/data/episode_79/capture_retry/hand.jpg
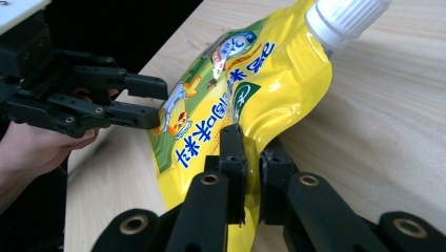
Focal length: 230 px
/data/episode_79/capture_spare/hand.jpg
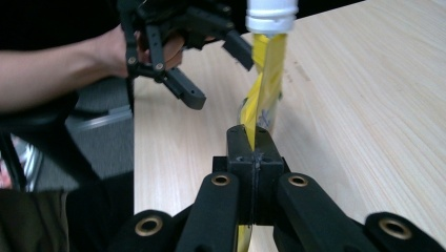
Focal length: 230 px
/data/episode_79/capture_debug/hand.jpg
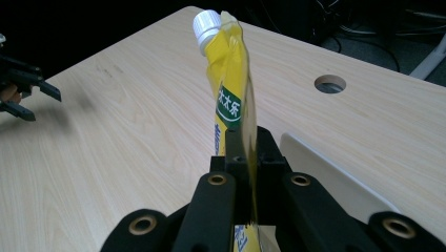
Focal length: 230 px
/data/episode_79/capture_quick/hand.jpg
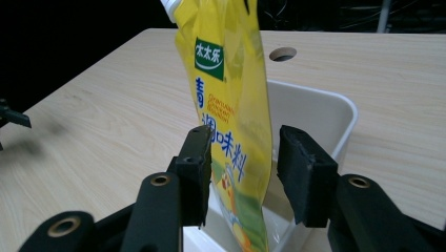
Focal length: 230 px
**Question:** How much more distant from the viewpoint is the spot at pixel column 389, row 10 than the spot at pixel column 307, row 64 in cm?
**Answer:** approx. 107.7 cm

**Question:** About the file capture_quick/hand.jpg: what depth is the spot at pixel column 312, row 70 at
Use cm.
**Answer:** approx. 36.2 cm

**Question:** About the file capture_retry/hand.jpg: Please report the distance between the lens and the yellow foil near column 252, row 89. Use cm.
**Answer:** approx. 9.8 cm

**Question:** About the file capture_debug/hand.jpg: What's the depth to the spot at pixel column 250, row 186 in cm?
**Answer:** approx. 7.7 cm

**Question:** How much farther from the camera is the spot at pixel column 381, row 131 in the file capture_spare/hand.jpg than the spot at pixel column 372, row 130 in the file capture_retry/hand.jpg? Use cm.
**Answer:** 17.4 cm

